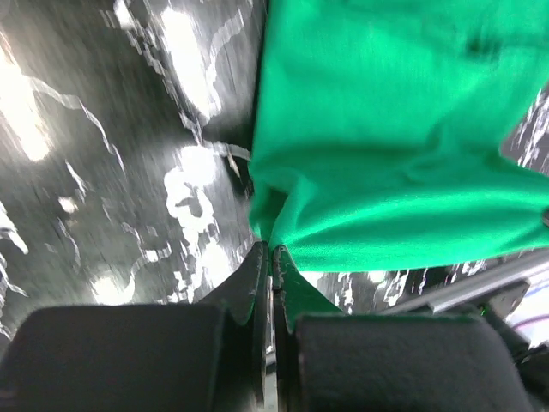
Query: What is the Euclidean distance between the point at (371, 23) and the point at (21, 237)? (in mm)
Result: roughly 217 millimeters
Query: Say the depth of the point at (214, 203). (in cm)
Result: Around 20.8 centimeters.
